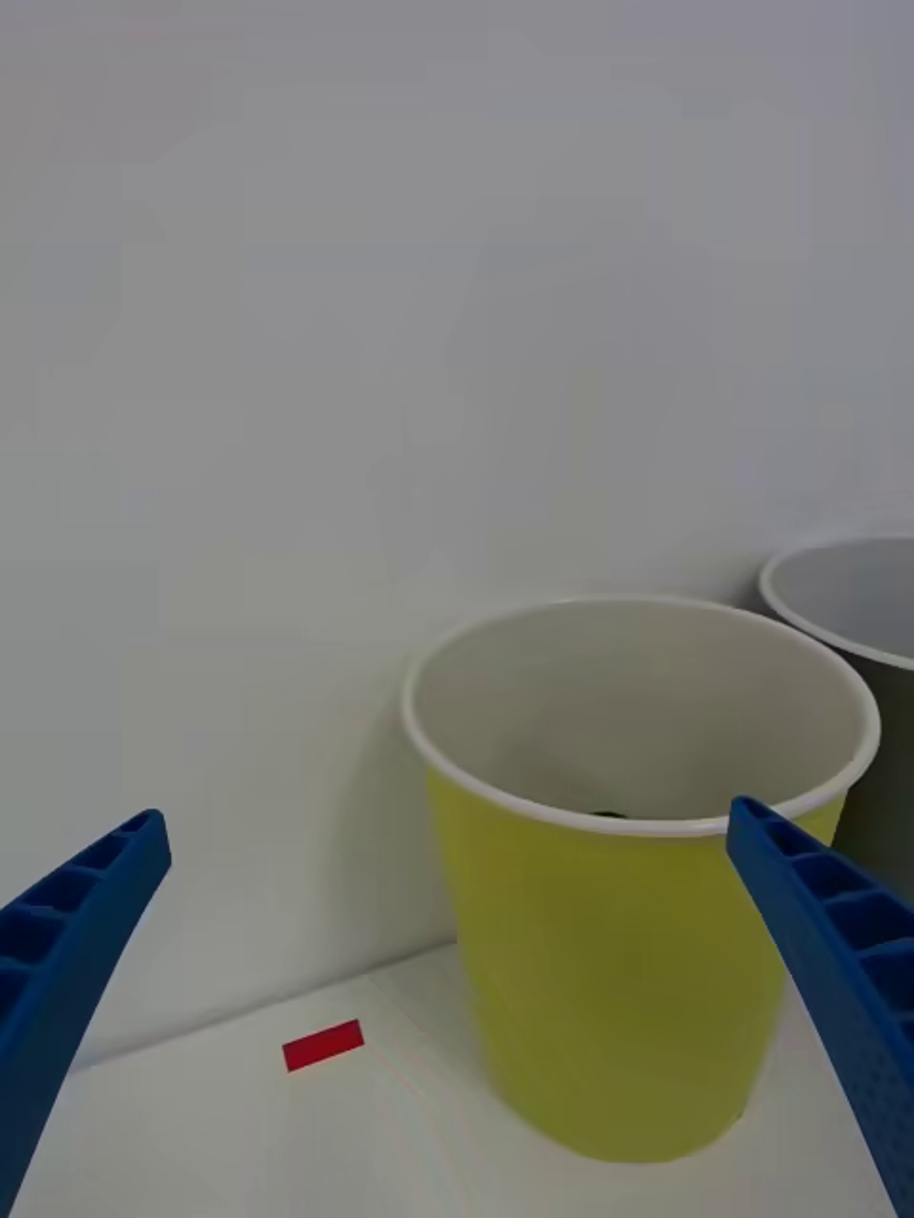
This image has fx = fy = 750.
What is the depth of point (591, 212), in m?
0.358
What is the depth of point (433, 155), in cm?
32.6
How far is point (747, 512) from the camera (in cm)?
45.4
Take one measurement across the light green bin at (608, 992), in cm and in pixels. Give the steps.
Real size ~ 28.4 cm
Edges: (503, 1096), (682, 600)
Size in the image = sqrt((682 - 503)**2 + (1096 - 600)**2) = 527 px
